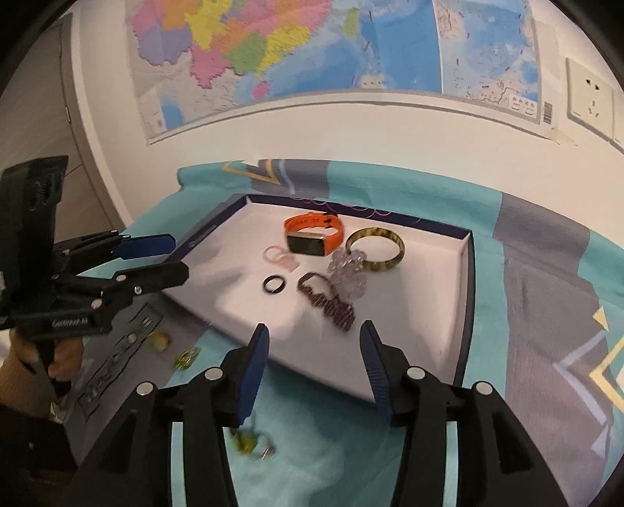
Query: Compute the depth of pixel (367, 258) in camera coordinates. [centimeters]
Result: approximately 23.7 centimeters
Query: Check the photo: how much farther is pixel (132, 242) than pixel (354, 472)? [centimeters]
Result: approximately 5.9 centimeters
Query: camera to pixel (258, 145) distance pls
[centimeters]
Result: approximately 38.8 centimeters
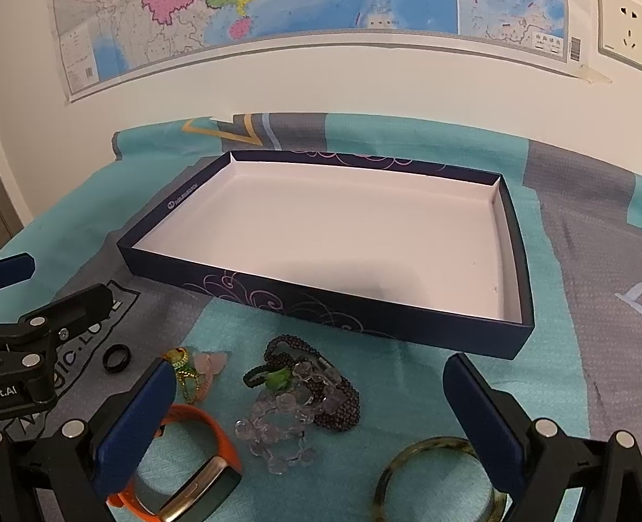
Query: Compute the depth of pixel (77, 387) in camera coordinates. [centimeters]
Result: approximately 16.3 centimeters
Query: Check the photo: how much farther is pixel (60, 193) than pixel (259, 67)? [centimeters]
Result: approximately 38.6 centimeters
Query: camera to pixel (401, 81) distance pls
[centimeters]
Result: approximately 34.4 centimeters
